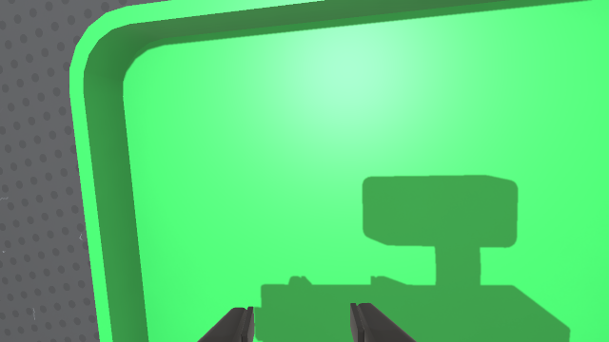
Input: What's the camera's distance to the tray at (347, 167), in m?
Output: 0.160
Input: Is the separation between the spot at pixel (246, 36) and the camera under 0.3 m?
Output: Yep
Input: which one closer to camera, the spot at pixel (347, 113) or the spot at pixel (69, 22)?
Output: spot at pixel (347, 113)
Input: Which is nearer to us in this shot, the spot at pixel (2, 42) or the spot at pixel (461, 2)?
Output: spot at pixel (461, 2)
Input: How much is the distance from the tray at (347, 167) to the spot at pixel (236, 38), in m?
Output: 0.077
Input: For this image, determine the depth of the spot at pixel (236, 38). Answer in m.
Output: 0.163
